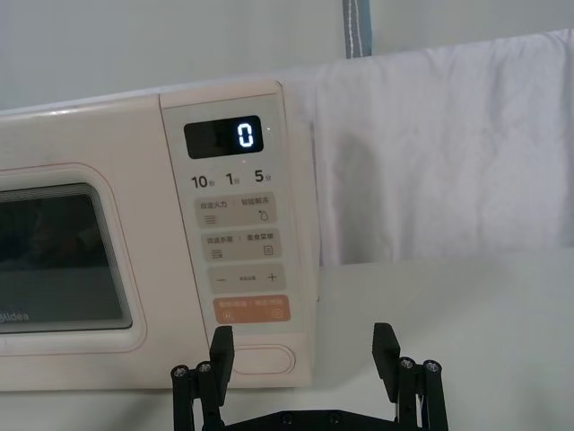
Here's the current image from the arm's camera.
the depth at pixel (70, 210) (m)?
0.27 meters

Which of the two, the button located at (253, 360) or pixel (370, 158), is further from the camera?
pixel (370, 158)

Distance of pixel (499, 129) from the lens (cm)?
54 centimeters

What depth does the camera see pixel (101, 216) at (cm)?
26 centimeters

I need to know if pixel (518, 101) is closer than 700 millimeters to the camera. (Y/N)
Y

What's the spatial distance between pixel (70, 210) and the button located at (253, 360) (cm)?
18 centimeters

